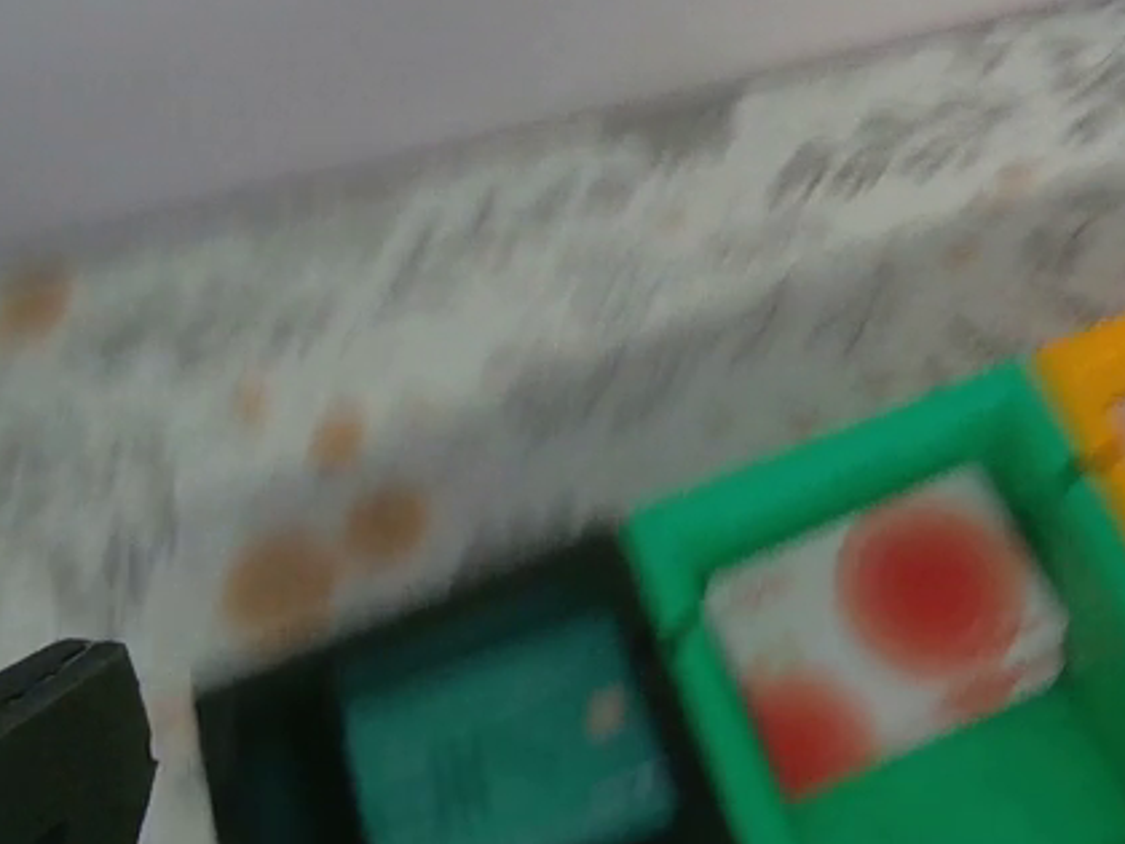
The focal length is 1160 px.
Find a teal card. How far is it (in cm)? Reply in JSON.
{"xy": [507, 764], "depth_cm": 33.8}
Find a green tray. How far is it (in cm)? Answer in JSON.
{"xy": [1043, 823], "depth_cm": 33.6}
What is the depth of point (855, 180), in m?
0.442
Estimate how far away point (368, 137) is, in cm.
44.4
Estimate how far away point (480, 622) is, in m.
0.318
